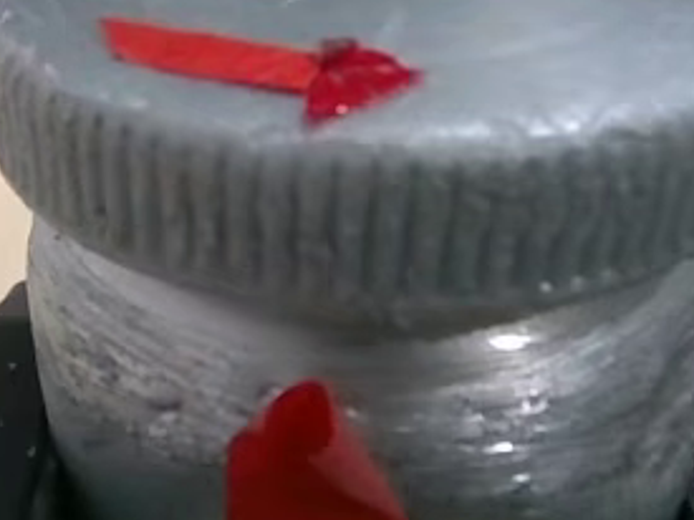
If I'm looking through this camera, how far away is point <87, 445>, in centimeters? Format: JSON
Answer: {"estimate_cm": 6.3}
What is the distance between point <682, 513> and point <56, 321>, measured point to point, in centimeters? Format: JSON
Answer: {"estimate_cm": 4.2}
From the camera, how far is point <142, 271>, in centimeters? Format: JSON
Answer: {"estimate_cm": 5.5}
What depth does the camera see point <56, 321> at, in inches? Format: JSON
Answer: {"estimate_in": 2.4}
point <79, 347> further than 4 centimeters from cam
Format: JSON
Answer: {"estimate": true}
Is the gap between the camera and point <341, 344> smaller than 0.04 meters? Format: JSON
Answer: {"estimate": false}
